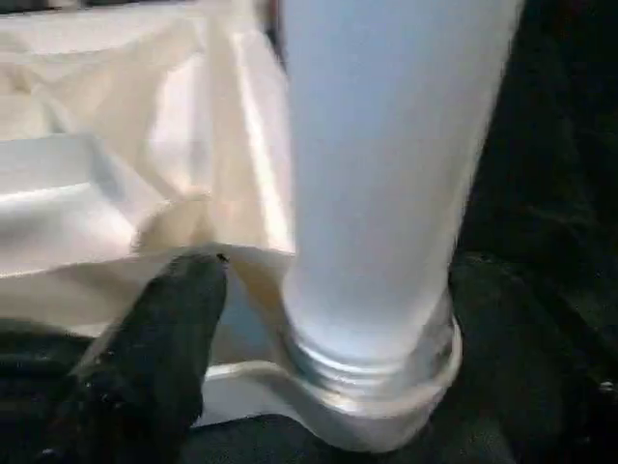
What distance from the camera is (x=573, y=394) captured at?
63 mm

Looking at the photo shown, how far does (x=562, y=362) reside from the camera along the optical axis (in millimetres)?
66

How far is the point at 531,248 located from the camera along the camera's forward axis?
0.167 metres

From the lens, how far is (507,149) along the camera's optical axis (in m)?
0.229

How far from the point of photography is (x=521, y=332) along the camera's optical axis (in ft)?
0.249

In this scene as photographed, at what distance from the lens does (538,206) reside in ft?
0.617

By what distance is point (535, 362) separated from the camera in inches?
2.83

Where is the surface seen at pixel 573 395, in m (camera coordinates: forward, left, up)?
(0.063, -0.044, -0.027)

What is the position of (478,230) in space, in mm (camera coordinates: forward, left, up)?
(179, -80, 3)

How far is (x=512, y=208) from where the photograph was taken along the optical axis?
18.8cm

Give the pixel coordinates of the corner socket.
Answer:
(377, 387)
